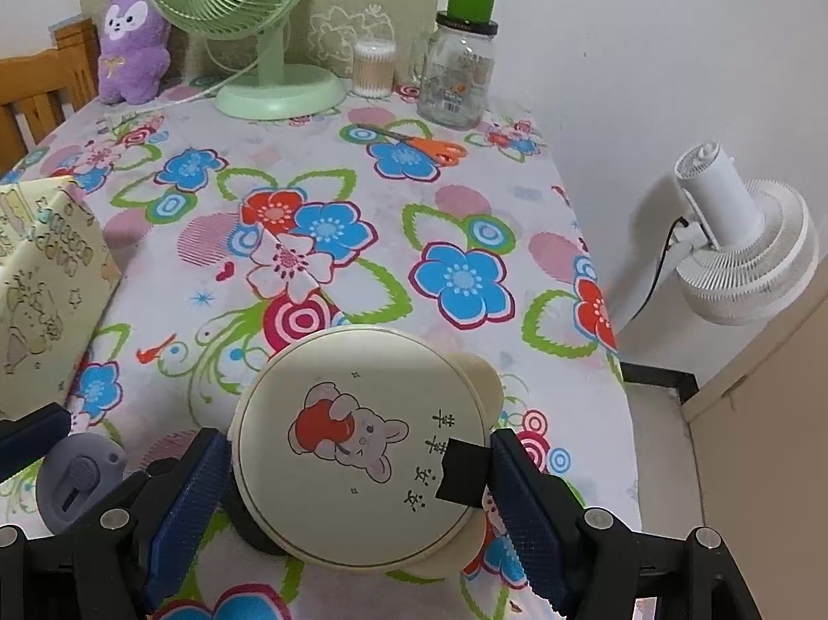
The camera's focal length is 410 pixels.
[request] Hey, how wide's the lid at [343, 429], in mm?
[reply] 59 millimeters
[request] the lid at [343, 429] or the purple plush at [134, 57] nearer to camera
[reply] The lid
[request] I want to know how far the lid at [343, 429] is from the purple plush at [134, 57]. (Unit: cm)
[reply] 60.6 centimeters
